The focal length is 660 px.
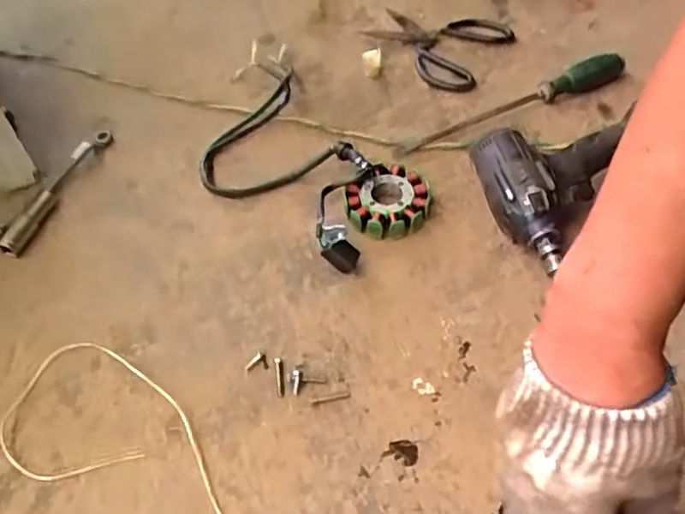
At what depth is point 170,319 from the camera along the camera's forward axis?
607mm

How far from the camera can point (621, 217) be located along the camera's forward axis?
1.128ft

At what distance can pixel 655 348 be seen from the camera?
1.101 ft

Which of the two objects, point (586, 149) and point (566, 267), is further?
point (586, 149)

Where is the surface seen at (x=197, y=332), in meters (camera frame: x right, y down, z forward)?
(-0.130, 0.068, 0.592)

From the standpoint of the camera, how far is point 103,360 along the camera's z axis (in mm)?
582

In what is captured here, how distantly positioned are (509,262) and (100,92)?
0.537 metres

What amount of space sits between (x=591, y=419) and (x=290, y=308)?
0.321m

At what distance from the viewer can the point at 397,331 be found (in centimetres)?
59.3

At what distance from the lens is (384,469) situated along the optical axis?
508 millimetres

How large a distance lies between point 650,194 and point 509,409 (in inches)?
5.69

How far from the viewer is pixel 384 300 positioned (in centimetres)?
62.4

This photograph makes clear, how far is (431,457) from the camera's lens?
0.512 meters

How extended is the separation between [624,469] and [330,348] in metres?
0.289

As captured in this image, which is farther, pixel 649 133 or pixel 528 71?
pixel 528 71

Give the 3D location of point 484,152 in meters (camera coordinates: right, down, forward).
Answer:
(0.142, -0.105, 0.661)

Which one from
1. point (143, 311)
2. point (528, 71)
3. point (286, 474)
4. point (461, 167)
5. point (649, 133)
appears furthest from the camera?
point (528, 71)

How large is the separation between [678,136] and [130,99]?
0.686 m

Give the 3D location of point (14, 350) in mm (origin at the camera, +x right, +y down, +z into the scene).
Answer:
(-294, 84, 591)

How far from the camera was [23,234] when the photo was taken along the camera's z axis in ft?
2.159

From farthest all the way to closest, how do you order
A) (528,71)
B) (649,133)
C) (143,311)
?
(528,71) → (143,311) → (649,133)

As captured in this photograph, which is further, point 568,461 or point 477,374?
point 477,374

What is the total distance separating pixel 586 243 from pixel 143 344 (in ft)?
1.314
